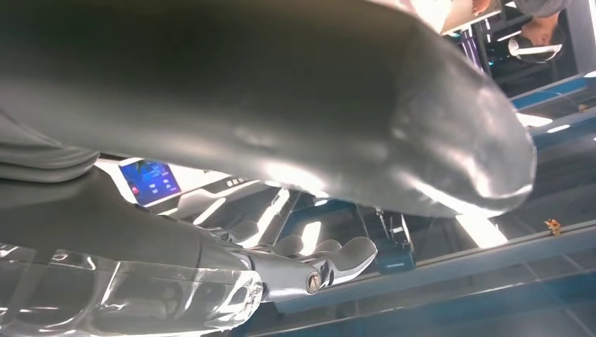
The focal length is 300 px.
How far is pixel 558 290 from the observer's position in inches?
73.23

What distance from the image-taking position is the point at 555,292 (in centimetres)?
185.9

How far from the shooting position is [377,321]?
2.22 metres

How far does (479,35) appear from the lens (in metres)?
5.13

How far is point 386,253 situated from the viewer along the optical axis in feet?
6.89

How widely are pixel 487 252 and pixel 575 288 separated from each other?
0.48m

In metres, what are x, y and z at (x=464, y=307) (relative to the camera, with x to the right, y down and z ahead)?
(1.129, 0.918, 2.024)

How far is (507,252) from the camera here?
80.64 inches

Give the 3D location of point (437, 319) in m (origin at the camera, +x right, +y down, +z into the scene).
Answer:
(0.956, 1.006, 2.051)

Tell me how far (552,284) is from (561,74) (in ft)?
15.11

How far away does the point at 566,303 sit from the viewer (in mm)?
1811

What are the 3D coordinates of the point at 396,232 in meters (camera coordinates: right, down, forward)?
(0.677, 0.415, 2.063)

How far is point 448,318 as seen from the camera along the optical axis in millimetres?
2027

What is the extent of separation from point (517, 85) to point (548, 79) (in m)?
0.43

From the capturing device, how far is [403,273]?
220.9 cm
